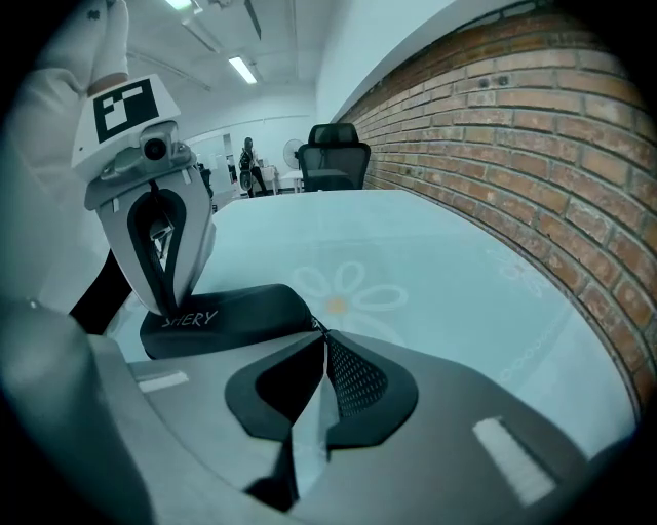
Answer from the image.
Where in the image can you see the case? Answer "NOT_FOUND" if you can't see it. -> (x=222, y=317)
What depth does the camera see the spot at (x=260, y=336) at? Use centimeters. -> It's about 8.9 centimetres away.
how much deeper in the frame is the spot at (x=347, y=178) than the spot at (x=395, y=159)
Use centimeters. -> About 24.2 centimetres.
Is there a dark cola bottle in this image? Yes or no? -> no
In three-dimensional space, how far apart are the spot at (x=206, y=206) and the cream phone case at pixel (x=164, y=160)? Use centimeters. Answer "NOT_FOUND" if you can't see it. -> NOT_FOUND
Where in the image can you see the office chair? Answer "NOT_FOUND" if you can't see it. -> (x=334, y=149)
